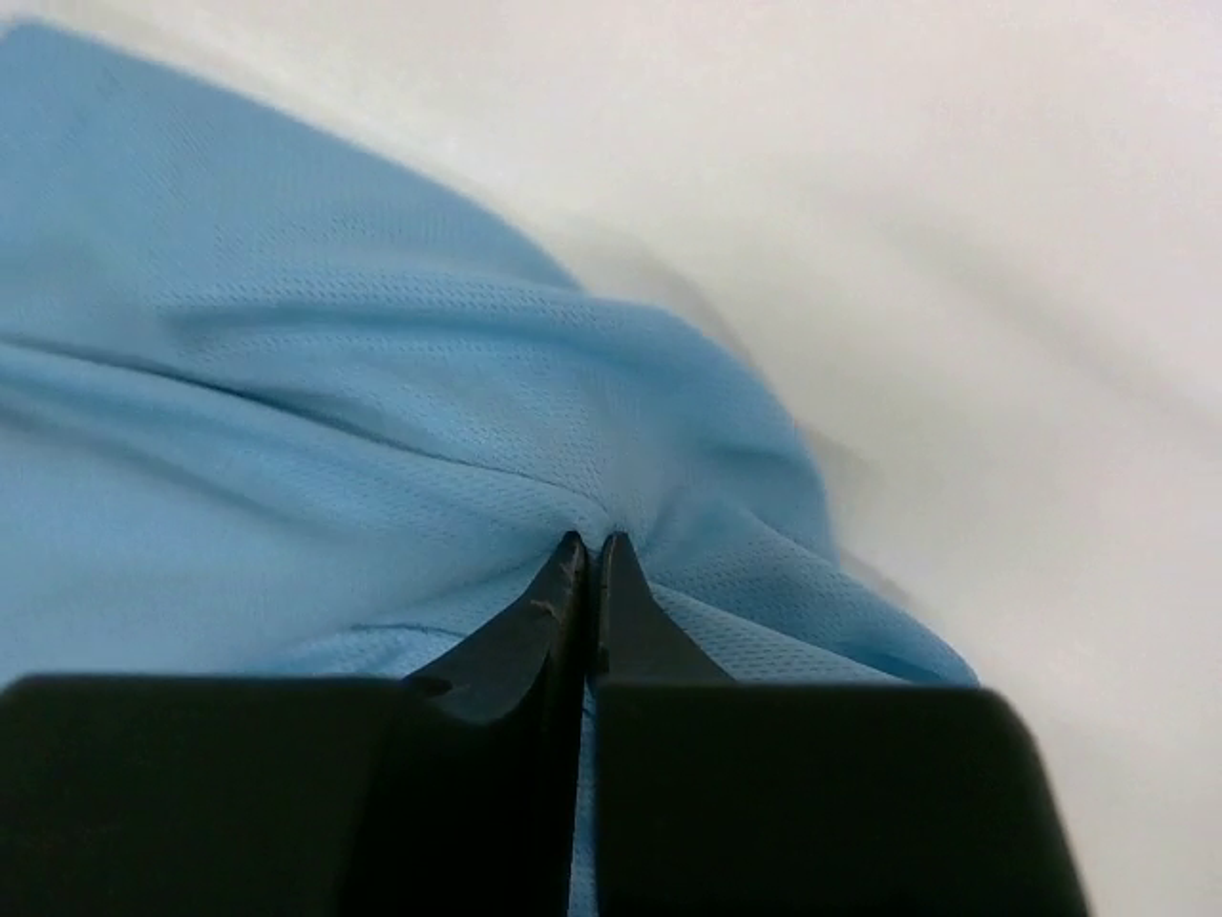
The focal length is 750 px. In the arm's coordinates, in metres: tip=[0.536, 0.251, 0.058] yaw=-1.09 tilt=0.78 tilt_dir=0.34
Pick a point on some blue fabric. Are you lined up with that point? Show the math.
Blue fabric: at (344, 421)
Spot straight below the gripper: (585, 516)
Offset right in the image: about -0.052 m
Offset up in the image: about 0.025 m
Image right, in the arm's axes = (cos(yaw), sin(yaw)) = (cos(-1.09), sin(-1.09)) = (0.462, -0.887)
Image up, in the arm's axes = (-sin(yaw), cos(yaw)) = (0.887, 0.462)
Move = offset right * image right + offset up * image up = -0.052 * (0.462, -0.887) + 0.025 * (0.887, 0.462) = (-0.002, 0.058) m
New position = tip + move = (0.536, 0.251) + (-0.002, 0.058) = (0.534, 0.309) m
Distance to move = sqrt((-0.002)^2 + 0.058^2) = 0.058 m
Lined up (within 0.02 m)? 0.058 >= 0.02, so no
